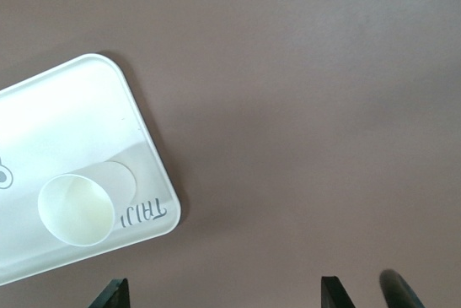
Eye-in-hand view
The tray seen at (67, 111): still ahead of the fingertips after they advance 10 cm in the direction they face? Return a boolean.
True
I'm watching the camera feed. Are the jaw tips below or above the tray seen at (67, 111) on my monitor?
Below
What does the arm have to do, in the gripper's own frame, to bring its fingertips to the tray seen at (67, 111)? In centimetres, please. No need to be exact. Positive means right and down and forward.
-19, -9, 22
